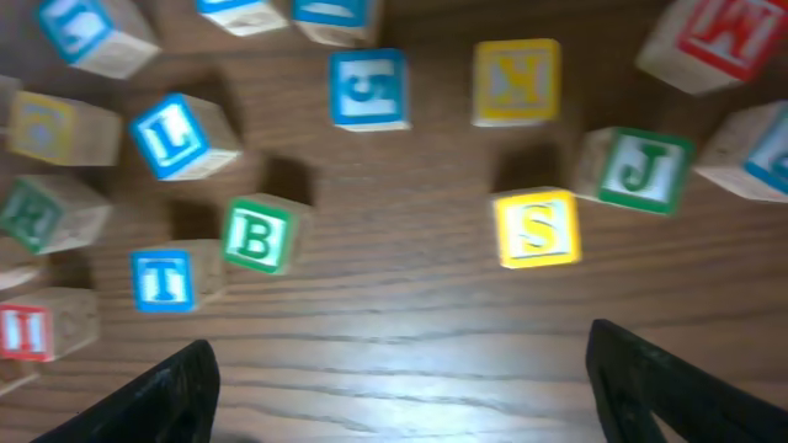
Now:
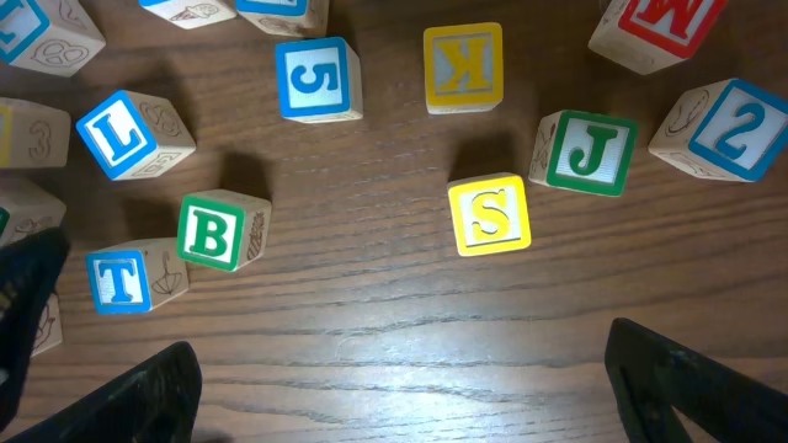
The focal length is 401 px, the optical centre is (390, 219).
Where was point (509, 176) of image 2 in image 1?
[557, 190]
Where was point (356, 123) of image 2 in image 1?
[403, 133]
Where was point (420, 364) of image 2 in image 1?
[453, 375]
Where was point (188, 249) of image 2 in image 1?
[234, 250]
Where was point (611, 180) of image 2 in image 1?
[661, 197]
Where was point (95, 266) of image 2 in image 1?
[140, 264]
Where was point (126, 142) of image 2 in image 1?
[178, 144]
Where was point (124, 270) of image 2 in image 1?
[169, 269]
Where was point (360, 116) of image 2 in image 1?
[409, 126]
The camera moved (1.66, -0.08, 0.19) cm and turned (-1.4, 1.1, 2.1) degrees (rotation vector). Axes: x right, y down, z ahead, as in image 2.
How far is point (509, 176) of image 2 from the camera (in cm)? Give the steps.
Same point in image 1: (557, 190)
Lens distortion: small
With the camera's turn undone = (557, 190) rotated by (1.4, -1.1, -2.1) degrees = (547, 174)
Shift in x = 547 - 509 = 38 px
Pixels from centre = 547 - 390 = 157 px
Depth = (focal length · move right - pixels from centre · move ahead) / shift = (401 · 1.66 - 157 · 0.19) / 38 = (665.66 - 29.83) / 38 = 635.83 / 38 = 16.7 cm
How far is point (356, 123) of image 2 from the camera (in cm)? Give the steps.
Same point in image 1: (403, 133)
Lens distortion: small
With the camera's turn undone = (403, 133) rotated by (1.4, -1.1, -2.1) degrees = (392, 122)
Shift in x = 392 - 356 = 36 px
Pixels from centre = 392 - 390 = 2 px
Depth = (focal length · move right - pixels from centre · move ahead) / shift = (401 · 1.66 - 2 · 0.19) / 36 = (665.66 - 0.38) / 36 = 665.28 / 36 = 18.5 cm
